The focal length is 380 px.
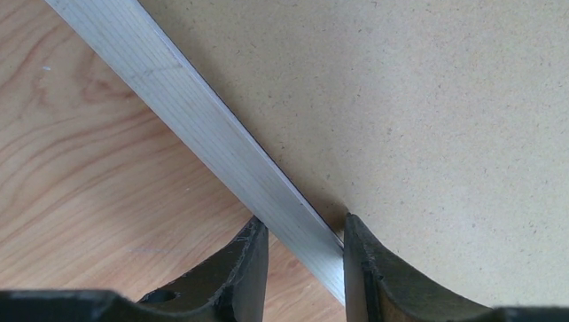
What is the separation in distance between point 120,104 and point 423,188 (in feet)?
0.389

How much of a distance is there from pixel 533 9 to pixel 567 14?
1.5cm

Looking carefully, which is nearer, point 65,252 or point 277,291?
point 65,252

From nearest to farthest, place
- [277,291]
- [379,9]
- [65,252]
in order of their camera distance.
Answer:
[379,9], [65,252], [277,291]

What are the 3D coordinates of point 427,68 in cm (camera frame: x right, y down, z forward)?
(5.1, -3.3, 13.6)

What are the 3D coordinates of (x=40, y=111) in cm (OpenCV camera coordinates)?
(-7.5, -1.5, 12.3)

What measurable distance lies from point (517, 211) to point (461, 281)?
0.044 metres

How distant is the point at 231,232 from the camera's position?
6.10 inches

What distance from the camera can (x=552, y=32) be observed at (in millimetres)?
136

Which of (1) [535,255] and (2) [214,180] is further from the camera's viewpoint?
(1) [535,255]

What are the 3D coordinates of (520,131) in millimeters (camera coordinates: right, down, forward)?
(98, -12, 152)

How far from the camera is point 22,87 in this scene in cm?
11.9

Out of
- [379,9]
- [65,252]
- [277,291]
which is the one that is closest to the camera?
[379,9]

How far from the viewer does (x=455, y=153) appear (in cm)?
15.3

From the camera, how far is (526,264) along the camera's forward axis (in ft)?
0.611

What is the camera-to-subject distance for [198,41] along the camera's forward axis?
0.122 m

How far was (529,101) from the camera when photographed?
147 millimetres

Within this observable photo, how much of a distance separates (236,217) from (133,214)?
38mm

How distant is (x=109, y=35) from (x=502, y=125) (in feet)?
0.474

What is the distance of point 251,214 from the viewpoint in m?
0.153

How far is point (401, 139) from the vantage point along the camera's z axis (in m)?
0.146

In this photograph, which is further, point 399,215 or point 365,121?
point 399,215
